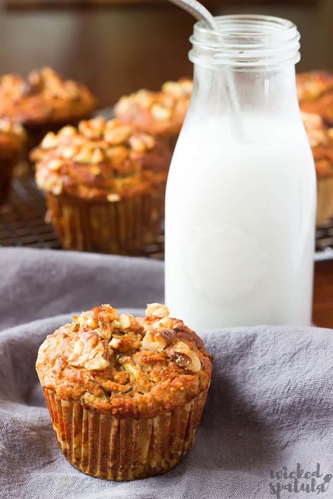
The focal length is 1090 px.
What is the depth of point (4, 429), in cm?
43.2
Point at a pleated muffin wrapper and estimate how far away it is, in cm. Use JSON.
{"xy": [124, 437], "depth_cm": 40.7}
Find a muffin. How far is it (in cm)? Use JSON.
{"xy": [124, 390], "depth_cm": 40.3}
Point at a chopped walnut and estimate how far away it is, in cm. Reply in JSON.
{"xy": [184, 356], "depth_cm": 41.4}
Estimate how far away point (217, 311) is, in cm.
47.5
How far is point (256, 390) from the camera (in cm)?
44.9
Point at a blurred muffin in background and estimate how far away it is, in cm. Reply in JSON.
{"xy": [103, 185], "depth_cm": 59.5}
